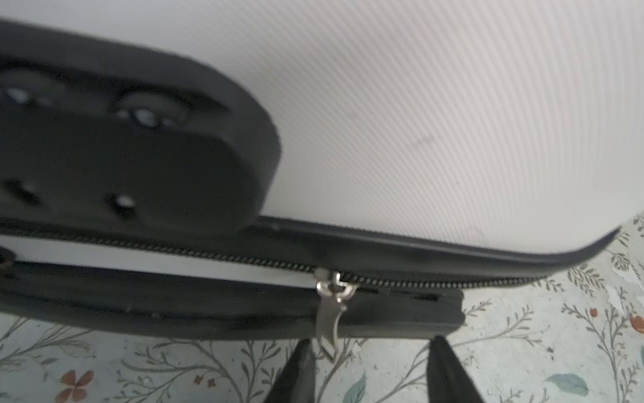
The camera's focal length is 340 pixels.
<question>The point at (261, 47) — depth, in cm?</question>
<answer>5.1 centimetres</answer>
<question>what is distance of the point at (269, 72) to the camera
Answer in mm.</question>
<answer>53 millimetres</answer>
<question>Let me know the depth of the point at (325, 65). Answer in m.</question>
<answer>0.051 metres</answer>
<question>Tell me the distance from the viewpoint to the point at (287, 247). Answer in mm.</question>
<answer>90 millimetres</answer>
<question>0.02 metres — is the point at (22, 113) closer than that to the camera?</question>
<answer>no</answer>
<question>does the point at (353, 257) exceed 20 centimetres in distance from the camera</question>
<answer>no</answer>
